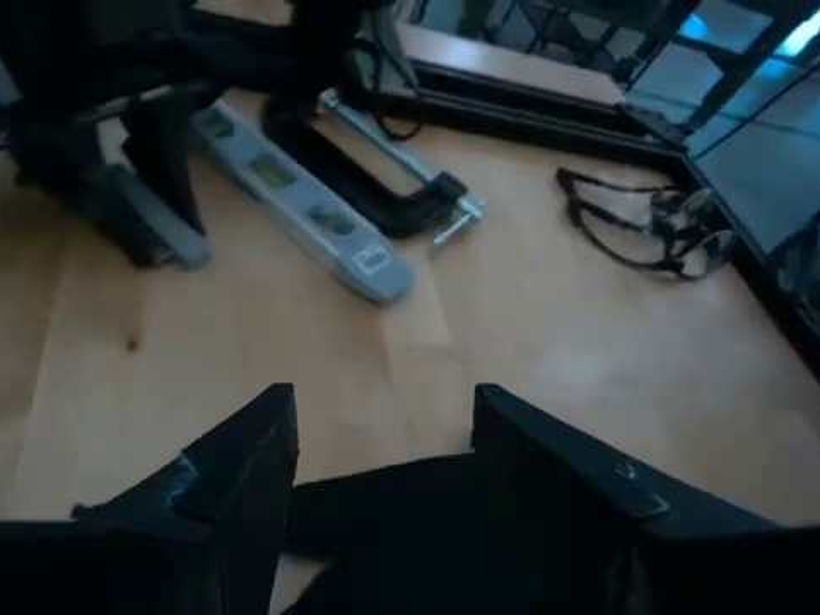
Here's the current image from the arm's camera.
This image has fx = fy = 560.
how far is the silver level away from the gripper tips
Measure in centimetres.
About 24.4 cm
